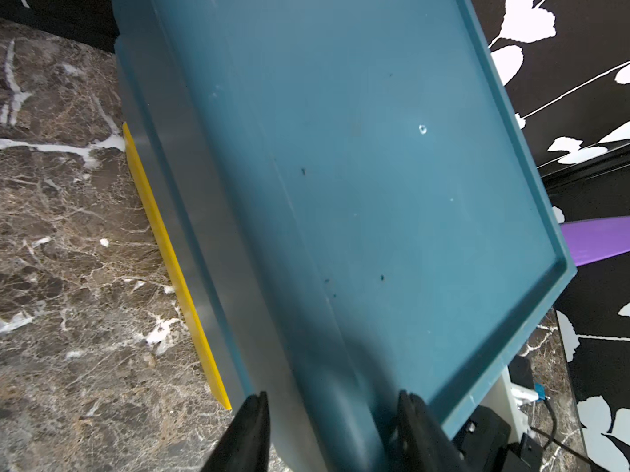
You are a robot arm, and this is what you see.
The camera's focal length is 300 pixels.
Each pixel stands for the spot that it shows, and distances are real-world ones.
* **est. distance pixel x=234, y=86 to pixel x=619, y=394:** 842 millimetres.
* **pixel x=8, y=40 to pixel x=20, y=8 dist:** 37 millimetres.
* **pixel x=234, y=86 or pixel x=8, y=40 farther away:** Pixel x=8, y=40.
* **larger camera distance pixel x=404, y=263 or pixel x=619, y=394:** Pixel x=619, y=394.
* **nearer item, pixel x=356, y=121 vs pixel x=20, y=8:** Pixel x=356, y=121.
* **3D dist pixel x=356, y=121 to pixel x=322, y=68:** 22 millimetres.
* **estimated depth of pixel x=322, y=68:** 111 millimetres.
